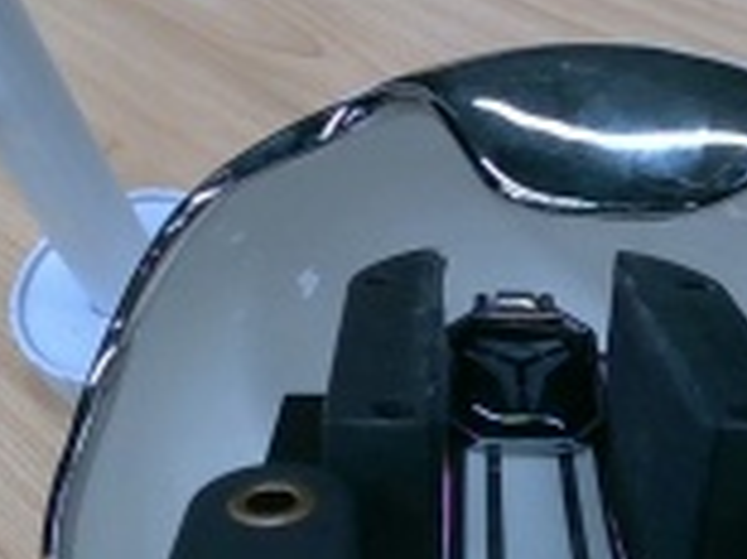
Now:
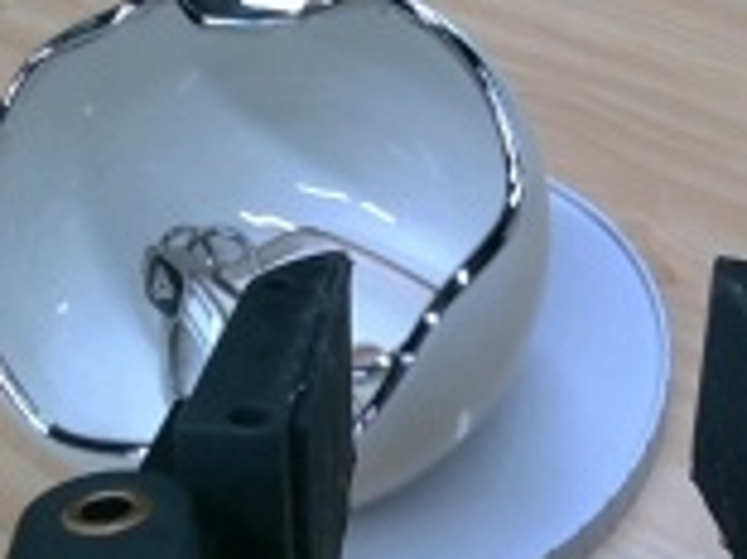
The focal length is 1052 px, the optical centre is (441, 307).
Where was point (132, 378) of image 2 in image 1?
out of view
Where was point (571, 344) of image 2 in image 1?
out of view
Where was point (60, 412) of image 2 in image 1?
out of view
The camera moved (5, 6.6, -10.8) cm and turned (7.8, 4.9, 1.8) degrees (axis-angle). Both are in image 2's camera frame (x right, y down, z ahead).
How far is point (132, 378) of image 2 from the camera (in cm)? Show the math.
Same point in image 1: out of view, so can't triangulate
Estimated depth ≈ 27.0 cm
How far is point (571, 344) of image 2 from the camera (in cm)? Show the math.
Same point in image 1: out of view, so can't triangulate
Estimated depth ≈ 28.9 cm
